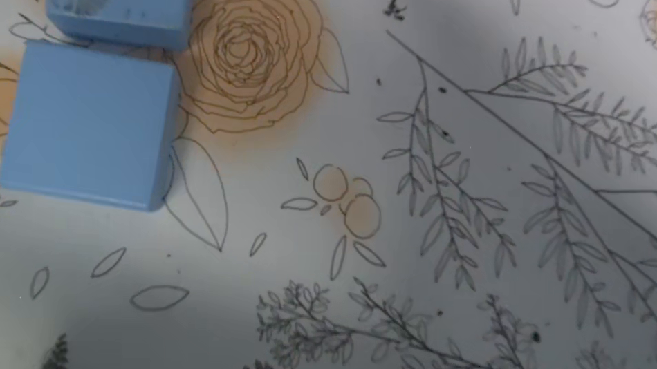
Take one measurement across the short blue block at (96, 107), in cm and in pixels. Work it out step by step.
Actual size ~ 2.9 cm
Endpoints: (81, 200), (106, 51)
Size in the image = sqrt((106 - 81)**2 + (200 - 51)**2) = 151 px
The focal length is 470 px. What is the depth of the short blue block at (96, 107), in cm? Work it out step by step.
Distance = focal length * actual size / size in the image = 470 * 2.9 / 151 = 9.0 cm
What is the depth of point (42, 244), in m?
0.11
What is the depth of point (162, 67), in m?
0.10
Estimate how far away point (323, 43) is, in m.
0.12
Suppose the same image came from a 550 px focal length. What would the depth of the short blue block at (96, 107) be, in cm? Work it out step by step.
Distance = focal length * actual size / size in the image = 550 * 2.9 / 151 = 10.6 cm
